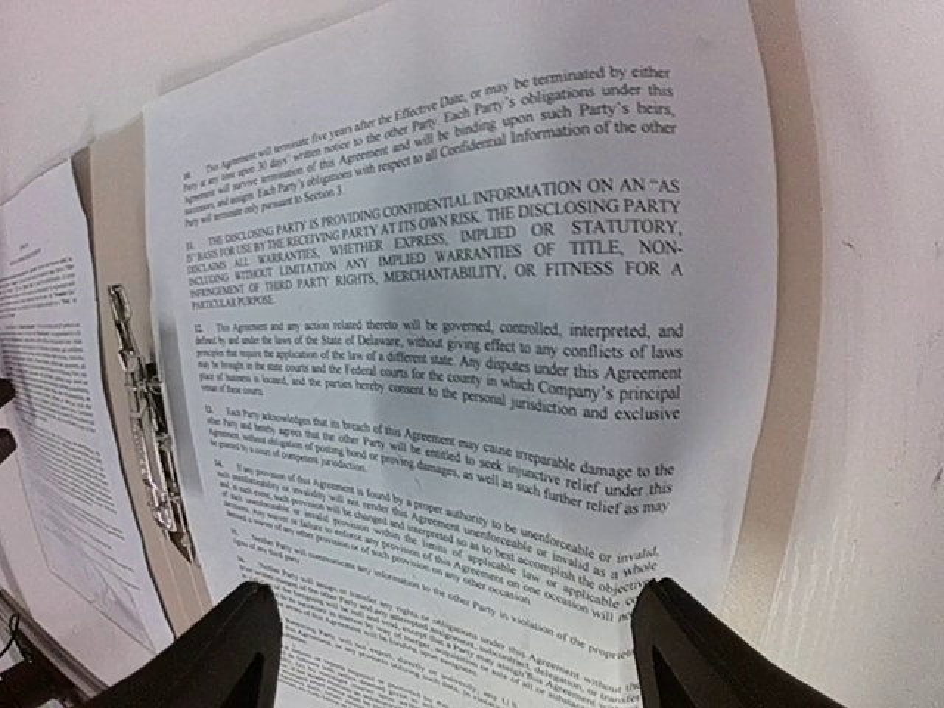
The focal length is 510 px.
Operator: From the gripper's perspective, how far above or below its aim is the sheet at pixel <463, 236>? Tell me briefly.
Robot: 5.9 centimeters up in the wrist view.
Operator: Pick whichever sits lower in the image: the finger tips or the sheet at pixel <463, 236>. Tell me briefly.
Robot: The finger tips are lower in the image.
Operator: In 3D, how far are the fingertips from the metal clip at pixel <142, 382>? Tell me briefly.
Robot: The gap is 17.3 centimeters.
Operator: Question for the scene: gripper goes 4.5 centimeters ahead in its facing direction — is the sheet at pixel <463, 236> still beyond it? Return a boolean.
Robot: true
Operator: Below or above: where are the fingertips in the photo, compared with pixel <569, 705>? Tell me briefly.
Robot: The fingertips appear above pixel <569, 705> in the photo.
